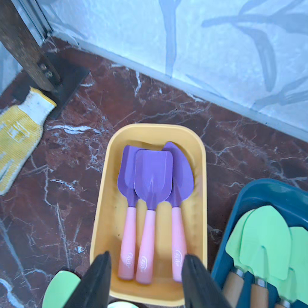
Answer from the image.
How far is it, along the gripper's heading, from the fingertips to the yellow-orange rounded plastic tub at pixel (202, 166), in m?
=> roughly 0.214 meters
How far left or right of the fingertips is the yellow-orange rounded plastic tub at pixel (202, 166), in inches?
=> right 3.5 inches
